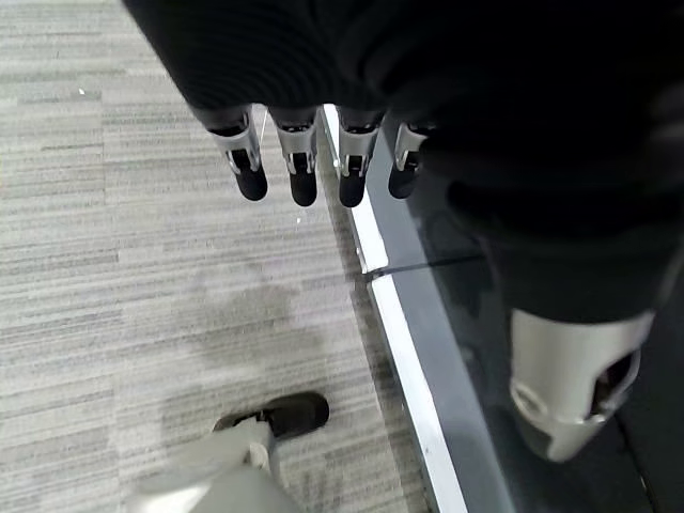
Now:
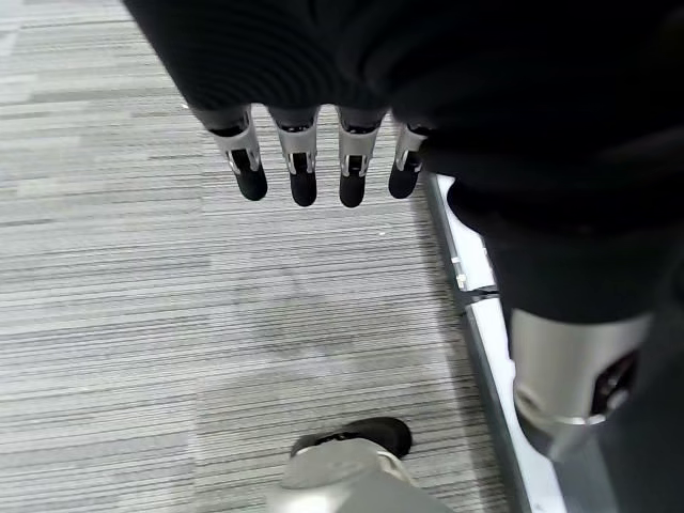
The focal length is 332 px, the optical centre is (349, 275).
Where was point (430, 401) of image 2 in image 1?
[346, 371]
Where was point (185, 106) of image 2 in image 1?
[80, 91]
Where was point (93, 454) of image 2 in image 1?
[8, 459]
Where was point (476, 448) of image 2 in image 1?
[386, 408]
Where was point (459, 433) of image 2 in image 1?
[372, 397]
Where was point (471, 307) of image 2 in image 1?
[371, 284]
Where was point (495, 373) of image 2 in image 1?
[392, 341]
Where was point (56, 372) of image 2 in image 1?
out of view
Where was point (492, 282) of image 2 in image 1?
[388, 262]
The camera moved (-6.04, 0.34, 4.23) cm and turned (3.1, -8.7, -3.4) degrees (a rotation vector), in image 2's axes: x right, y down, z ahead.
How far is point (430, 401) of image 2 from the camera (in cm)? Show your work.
Match in image 1: (346, 371)
Lens distortion: small
Without the rotation = (346, 371) rotated by (-3.1, 8.7, 3.4) degrees = (391, 393)
Parallax in x = 391 - 430 = -39 px
Pixels from centre = 391 - 349 = 42 px
Depth = (focal length * move right - pixels from centre * move ahead) / parallax = (332 * (-6.04) - 42 * 4.23) / (-39) = (-2005.28 - 177.66) / (-39) = -2182.94 / (-39) = 56.0 cm
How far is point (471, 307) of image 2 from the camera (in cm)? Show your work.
Match in image 1: (371, 284)
Lens distortion: small
Without the rotation = (371, 284) rotated by (-3.1, 8.7, 3.4) degrees = (422, 305)
Parallax in x = 422 - 471 = -49 px
Pixels from centre = 422 - 349 = 73 px
Depth = (focal length * move right - pixels from centre * move ahead) / parallax = (332 * (-6.04) - 73 * 4.23) / (-49) = (-2005.28 - 308.79) / (-49) = -2314.07 / (-49) = 47.2 cm
